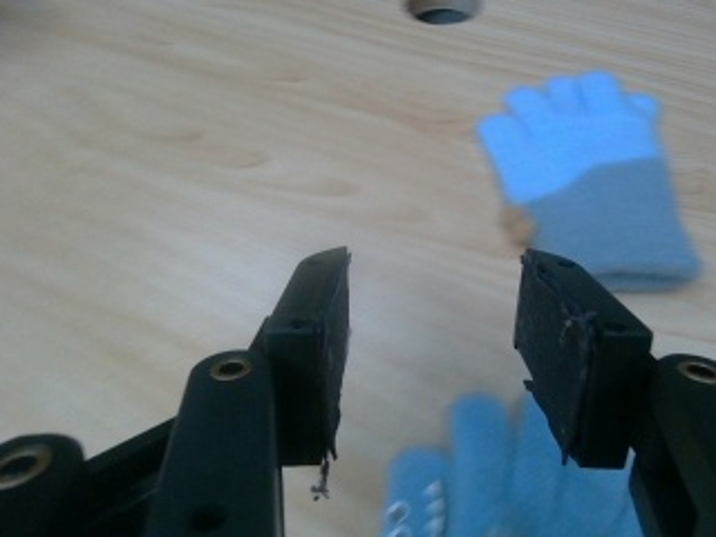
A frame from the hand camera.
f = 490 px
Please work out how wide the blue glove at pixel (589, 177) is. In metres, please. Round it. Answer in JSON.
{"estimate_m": 0.07}
